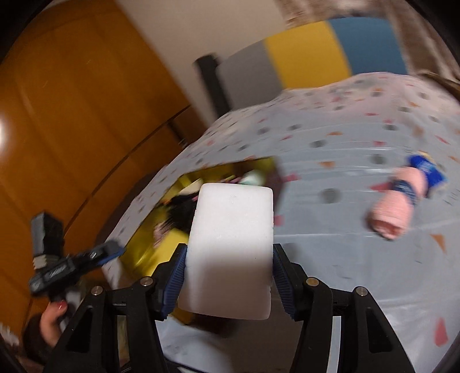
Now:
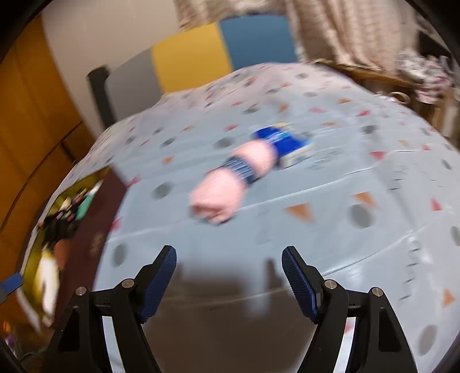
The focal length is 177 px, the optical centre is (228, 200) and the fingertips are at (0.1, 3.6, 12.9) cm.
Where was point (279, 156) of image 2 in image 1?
[429, 187]
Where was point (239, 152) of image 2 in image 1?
[405, 178]
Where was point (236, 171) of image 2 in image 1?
[409, 197]
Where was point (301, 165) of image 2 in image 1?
[440, 198]
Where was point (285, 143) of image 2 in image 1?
[433, 175]
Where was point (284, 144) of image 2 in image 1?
[432, 177]
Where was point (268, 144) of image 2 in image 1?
[423, 175]
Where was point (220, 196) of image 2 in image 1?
[399, 217]
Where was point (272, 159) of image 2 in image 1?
[425, 189]
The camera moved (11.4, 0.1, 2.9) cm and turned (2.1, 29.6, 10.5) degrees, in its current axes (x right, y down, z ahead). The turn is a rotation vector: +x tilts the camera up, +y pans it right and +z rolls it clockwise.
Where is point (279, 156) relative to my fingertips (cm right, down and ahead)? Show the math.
In image 1: (429, 187)
Lens distortion: too large to triangulate
Depth by eye ≈ 21.3 cm
Right of the camera ≈ 6.5 cm
Down from the camera ≈ -5.6 cm
Offset = (right, down, depth) - fingertips = (6.5, -5.6, 21.3) - (0.1, 3.6, 12.9) = (6.4, -9.2, 8.4) cm
Is that point where the fingertips would close? no
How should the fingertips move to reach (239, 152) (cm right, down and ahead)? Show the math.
In image 1: (405, 178)
Lens distortion: too large to triangulate
Depth by eye ≈ 20.8 cm
Right of the camera ≈ 1.3 cm
Down from the camera ≈ -5.8 cm
Offset = (right, down, depth) - fingertips = (1.3, -5.8, 20.8) - (0.1, 3.6, 12.9) = (1.2, -9.4, 7.9) cm
Is that point where the fingertips would close? no
